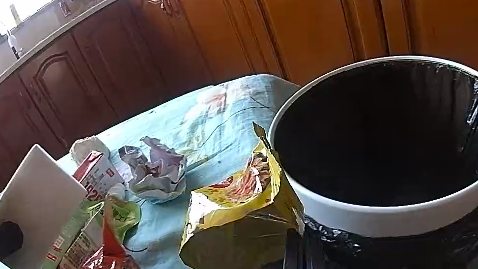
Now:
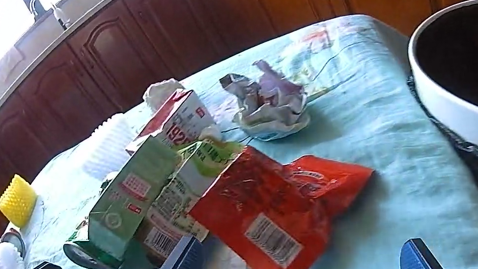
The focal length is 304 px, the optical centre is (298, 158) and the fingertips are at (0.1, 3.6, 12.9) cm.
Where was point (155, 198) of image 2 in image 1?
[67, 250]
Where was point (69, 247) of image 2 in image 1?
out of view
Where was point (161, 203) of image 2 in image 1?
[71, 254]
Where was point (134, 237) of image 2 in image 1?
out of view
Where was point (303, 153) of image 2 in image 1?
[178, 217]
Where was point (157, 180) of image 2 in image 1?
[69, 235]
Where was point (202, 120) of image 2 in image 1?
[111, 179]
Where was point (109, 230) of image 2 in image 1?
out of view
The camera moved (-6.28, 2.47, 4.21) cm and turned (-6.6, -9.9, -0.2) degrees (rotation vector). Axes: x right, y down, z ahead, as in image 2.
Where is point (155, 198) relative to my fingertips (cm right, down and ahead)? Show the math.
In image 1: (67, 250)
Lens distortion: too large to triangulate
Estimated depth ≈ 18.4 cm
Right of the camera ≈ -9.5 cm
Down from the camera ≈ 2.7 cm
Offset = (right, down, depth) - fingertips = (-9.5, 2.7, 18.4) - (0.1, 3.6, 12.9) = (-9.6, -0.9, 5.5) cm
Between the fingers? no
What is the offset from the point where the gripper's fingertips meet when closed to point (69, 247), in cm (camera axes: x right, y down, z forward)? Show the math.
In image 1: out of view, so can't triangulate
Estimated depth ≈ 18.1 cm
Right of the camera ≈ -18.2 cm
Down from the camera ≈ 7.0 cm
Offset = (right, down, depth) - fingertips = (-18.2, 7.0, 18.1) - (0.1, 3.6, 12.9) = (-18.3, 3.4, 5.2) cm
Between the fingers? no
